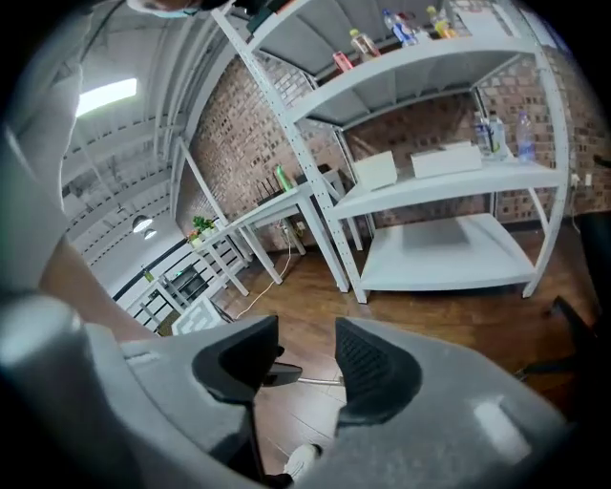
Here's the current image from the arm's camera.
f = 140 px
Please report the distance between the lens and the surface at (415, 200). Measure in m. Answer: That's 0.392 metres.
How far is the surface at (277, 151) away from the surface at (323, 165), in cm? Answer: They're about 51.3 centimetres apart.
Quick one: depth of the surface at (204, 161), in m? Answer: I'd estimate 1.776 metres.
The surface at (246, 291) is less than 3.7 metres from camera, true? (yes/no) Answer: Yes
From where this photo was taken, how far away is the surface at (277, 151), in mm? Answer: Close to 1186 millimetres.
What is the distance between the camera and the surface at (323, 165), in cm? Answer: The camera is 100.7 centimetres from the surface at (323, 165).
